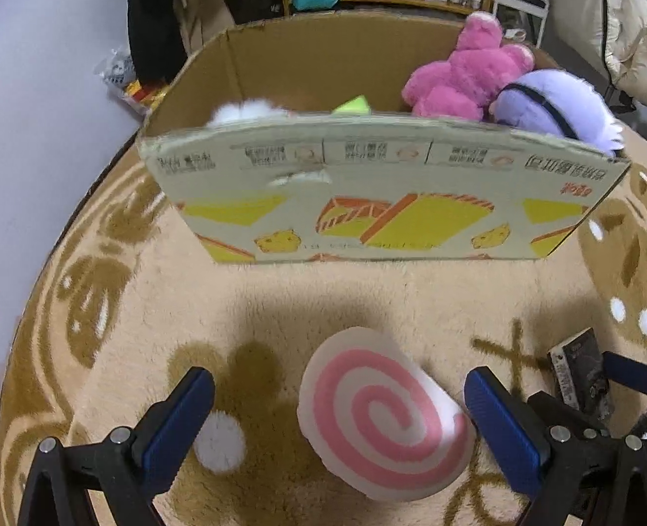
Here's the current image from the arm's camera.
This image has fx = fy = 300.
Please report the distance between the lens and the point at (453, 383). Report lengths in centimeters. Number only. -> 15.3
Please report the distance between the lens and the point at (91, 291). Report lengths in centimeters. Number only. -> 20.6
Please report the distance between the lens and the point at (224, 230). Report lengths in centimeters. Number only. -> 16.3
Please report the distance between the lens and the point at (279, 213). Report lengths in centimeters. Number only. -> 14.9
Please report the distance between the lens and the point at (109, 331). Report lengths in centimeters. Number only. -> 18.1
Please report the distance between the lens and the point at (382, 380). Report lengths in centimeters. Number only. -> 10.8
